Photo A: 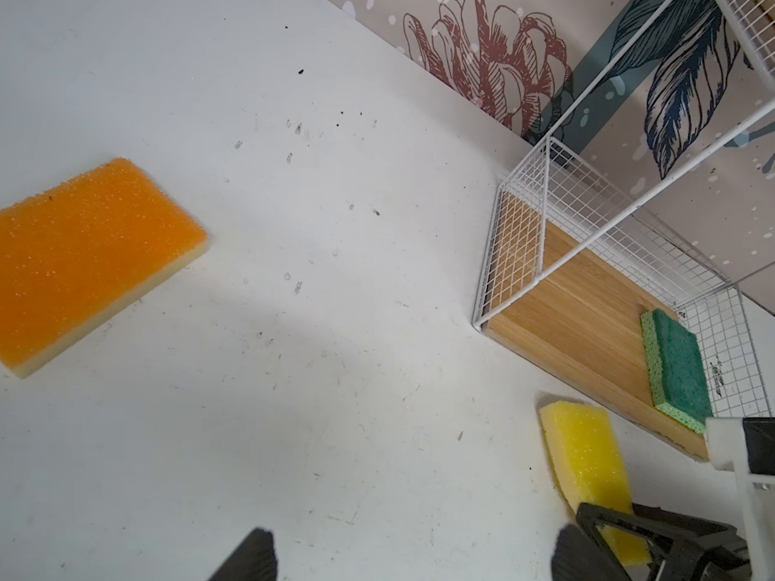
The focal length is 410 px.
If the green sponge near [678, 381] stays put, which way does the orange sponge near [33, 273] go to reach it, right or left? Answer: right
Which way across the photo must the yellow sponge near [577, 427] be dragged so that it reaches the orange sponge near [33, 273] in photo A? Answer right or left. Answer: left
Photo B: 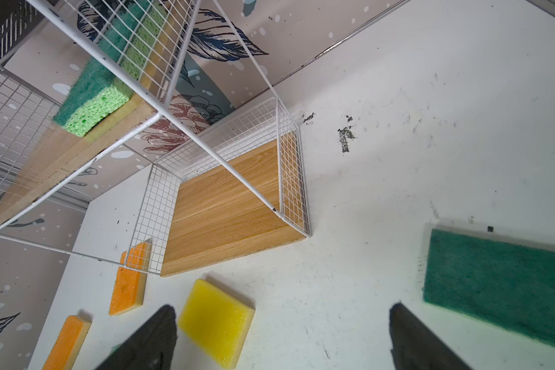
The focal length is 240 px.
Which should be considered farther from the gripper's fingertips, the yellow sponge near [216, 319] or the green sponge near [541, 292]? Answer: the yellow sponge
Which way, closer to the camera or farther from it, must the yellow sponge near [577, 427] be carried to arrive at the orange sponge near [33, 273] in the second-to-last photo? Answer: closer
